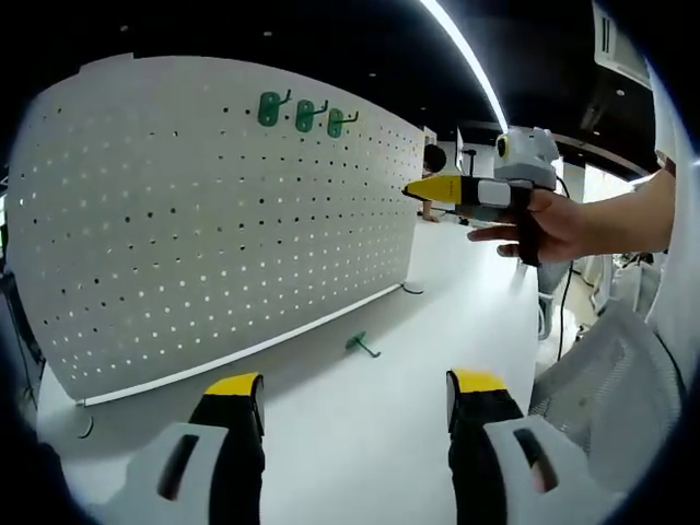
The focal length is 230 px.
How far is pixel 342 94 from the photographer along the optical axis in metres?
0.266

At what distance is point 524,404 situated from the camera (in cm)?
21.1

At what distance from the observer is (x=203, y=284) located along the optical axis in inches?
8.67

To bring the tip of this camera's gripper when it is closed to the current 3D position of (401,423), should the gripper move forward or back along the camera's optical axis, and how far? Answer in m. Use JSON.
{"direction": "forward", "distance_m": 0.086}

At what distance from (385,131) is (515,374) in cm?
46.1

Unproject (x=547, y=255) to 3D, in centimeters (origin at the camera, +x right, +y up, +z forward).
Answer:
(23.0, 1.4, 20.1)

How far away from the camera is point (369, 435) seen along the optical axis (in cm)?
19.6

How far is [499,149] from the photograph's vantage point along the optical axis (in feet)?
0.688

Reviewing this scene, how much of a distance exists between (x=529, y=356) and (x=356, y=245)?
38.3 centimetres

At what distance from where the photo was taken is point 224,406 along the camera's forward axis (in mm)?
69

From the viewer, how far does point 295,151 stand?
0.253 meters

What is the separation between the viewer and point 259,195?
0.241m

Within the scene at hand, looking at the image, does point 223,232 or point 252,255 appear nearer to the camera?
point 223,232

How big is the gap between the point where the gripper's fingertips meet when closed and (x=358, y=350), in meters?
0.220

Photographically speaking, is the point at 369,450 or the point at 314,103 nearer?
the point at 369,450

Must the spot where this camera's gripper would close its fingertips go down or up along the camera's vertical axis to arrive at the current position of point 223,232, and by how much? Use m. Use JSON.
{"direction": "up", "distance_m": 0.088}

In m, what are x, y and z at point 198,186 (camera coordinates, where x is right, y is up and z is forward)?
(-0.155, 0.081, 0.185)

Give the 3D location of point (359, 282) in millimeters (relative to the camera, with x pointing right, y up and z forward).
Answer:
(12, -29, 432)

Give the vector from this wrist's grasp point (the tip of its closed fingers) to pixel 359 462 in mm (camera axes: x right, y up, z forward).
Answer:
(9, -138, 40)

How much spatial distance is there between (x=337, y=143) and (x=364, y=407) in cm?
34.4

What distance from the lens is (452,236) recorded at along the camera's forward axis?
4.075 feet

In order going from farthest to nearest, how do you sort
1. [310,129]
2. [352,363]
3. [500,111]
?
[500,111] → [352,363] → [310,129]

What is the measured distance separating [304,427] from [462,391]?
0.629 feet

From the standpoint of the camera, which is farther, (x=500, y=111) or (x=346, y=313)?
(x=500, y=111)

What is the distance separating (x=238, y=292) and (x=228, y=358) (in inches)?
3.88

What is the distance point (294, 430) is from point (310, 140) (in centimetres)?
33.9

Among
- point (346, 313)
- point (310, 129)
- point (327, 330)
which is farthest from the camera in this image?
point (346, 313)
